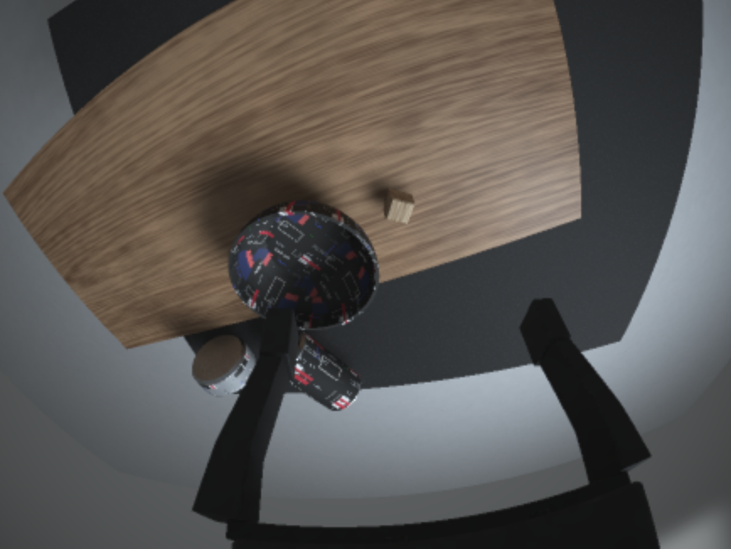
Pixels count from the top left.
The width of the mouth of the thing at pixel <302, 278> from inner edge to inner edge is 5 inches.
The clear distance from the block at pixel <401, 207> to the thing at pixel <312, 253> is 1 inch.
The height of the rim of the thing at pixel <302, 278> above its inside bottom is 2 inches.
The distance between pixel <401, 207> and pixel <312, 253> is 4 inches.
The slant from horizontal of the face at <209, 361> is 90°.
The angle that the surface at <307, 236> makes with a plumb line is 90°.
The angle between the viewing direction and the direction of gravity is 39°.
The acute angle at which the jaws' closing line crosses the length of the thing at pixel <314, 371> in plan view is 53°.
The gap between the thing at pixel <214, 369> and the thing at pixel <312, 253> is 4 inches.
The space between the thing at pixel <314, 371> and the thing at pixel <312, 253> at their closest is 2 inches.
